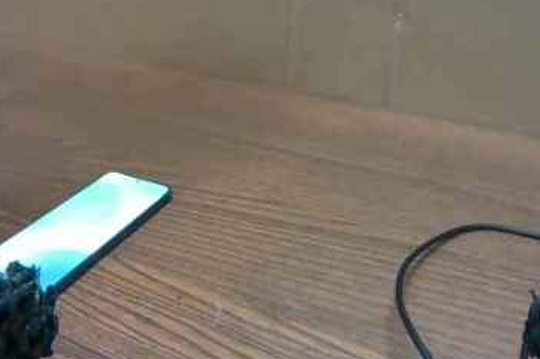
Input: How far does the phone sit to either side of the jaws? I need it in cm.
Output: 18.1 to the left
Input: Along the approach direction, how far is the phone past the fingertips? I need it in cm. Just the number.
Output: 24.1
